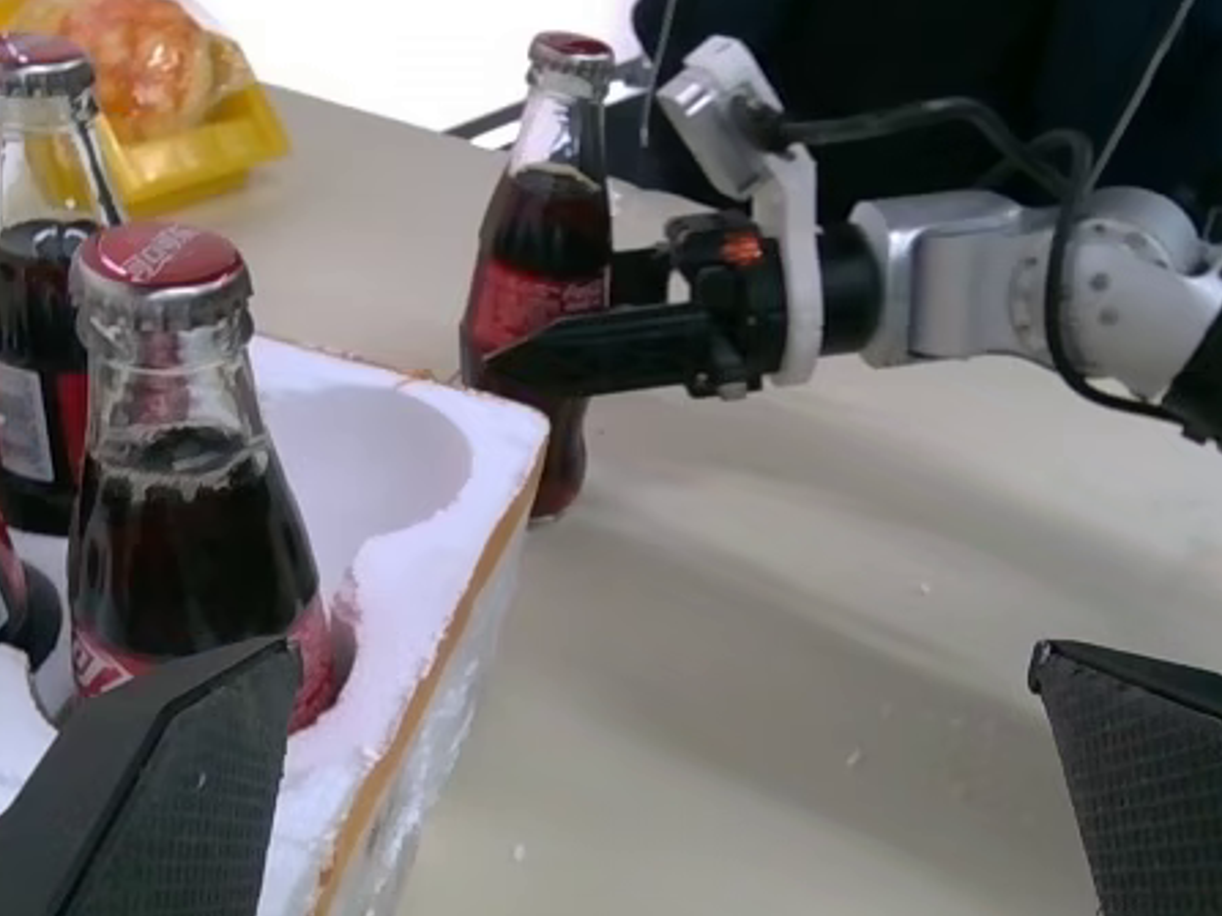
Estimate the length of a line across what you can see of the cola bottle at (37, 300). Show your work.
Real size ≈ 12.4 cm
Edge pixels: (30, 528), (46, 36)
Size in pixels = √((46 − 30)² + (528 − 36)²) = 492 px
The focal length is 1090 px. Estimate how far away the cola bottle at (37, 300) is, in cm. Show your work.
Depth = focal length × real size ÷ size in pixels = 1090 × 12.4 ÷ 492 = 27.5 cm
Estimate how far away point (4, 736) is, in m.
0.213
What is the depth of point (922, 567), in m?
0.450
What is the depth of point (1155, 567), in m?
0.478
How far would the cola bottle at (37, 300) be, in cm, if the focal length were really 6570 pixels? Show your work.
Depth = focal length × real size ÷ size in pixels = 6570 × 12.4 ÷ 492 = 165.6 cm
